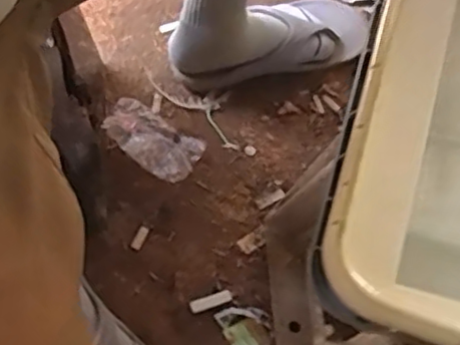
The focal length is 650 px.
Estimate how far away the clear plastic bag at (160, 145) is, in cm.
89.0
